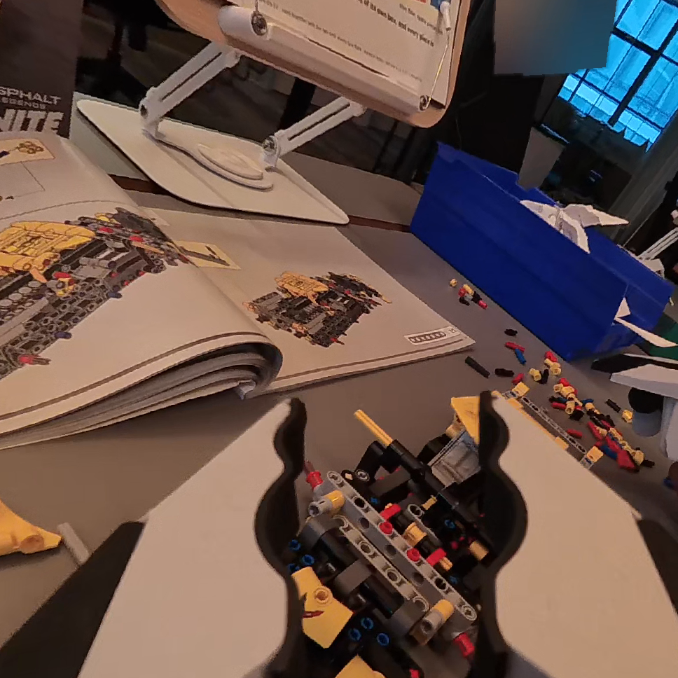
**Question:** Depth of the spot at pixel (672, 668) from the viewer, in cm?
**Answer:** 5.8 cm

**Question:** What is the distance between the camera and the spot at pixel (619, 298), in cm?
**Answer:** 55.8 cm

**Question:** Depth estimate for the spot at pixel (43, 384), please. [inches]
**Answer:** 9.6 in

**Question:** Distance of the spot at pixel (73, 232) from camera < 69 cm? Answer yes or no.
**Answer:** yes

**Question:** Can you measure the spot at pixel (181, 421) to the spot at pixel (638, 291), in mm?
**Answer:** 660 mm

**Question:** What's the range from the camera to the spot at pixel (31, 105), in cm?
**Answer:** 41.4 cm

